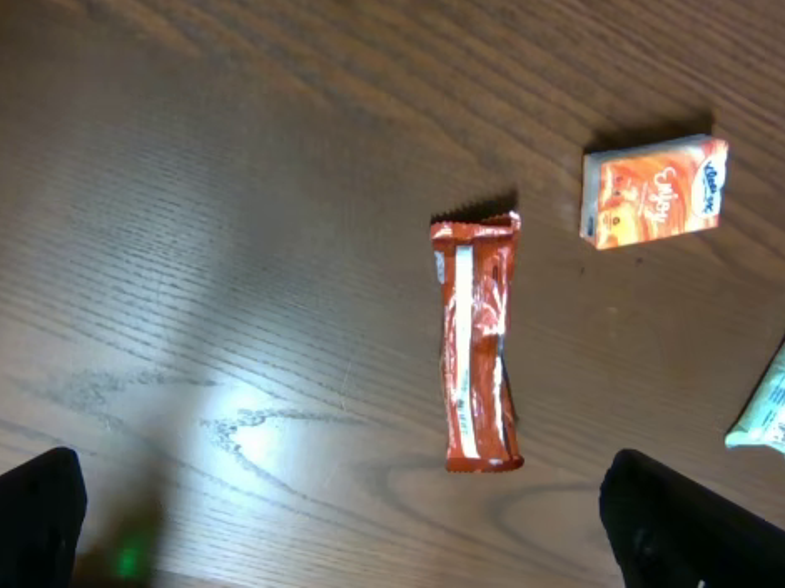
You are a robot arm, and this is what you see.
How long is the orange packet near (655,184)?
Somewhere around 3 in.
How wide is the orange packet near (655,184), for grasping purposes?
2 in or so.
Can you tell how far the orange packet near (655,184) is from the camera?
12 in.
